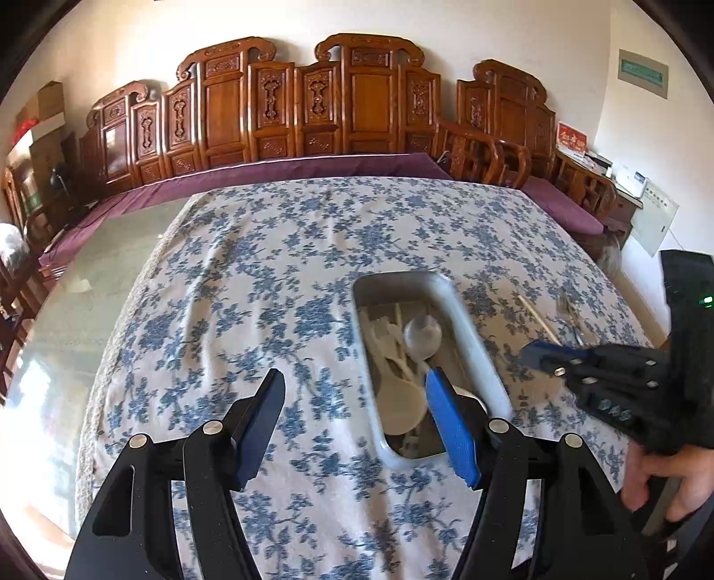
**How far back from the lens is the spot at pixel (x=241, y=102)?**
About 95.9 cm

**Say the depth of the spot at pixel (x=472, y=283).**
About 40.3 cm

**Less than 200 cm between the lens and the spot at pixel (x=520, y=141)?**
Yes

